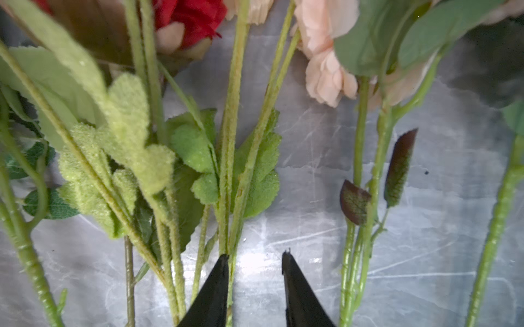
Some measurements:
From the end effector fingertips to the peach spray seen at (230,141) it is 61 mm.
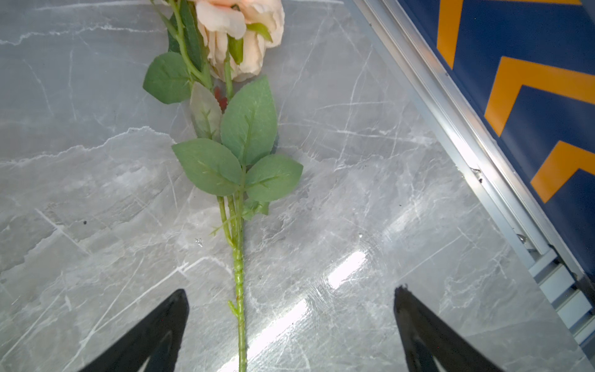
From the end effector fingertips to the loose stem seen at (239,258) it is 69 mm.
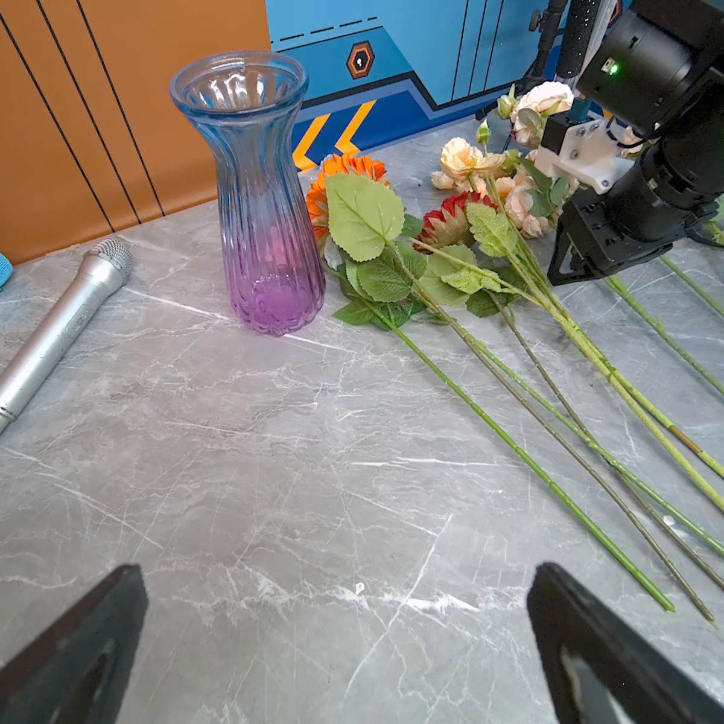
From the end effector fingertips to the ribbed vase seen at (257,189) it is 292 mm.
